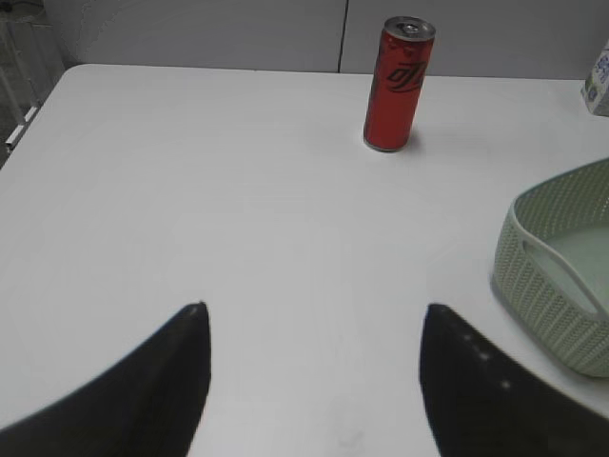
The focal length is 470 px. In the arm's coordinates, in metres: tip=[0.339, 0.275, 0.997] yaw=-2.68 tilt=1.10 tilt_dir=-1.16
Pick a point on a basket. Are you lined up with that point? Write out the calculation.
Basket: pixel (550, 275)
Going straight down, the gripper lands: below the image
Gap right in the image ≈ 0.200 m
Gap up in the image ≈ 0.151 m
Image right, in the arm's axes = (cos(yaw), sin(yaw)) = (cos(-2.68), sin(-2.68)) = (-0.895, -0.445)
Image up, in the arm's axes = (-sin(yaw), cos(yaw)) = (0.445, -0.895)
Move = gap right × image right + gap up × image up = 0.200 × (-0.895, -0.445) + 0.151 × (0.445, -0.895) = (-0.112, -0.224) m
Goal = tip + move = (0.339, 0.275) + (-0.112, -0.224) = (0.227, 0.051) m
Distance to move = √((-0.112)² + (-0.224)²) = 0.250 m
Lined up (within 0.02 m)? 0.250 ≥ 0.02, so no
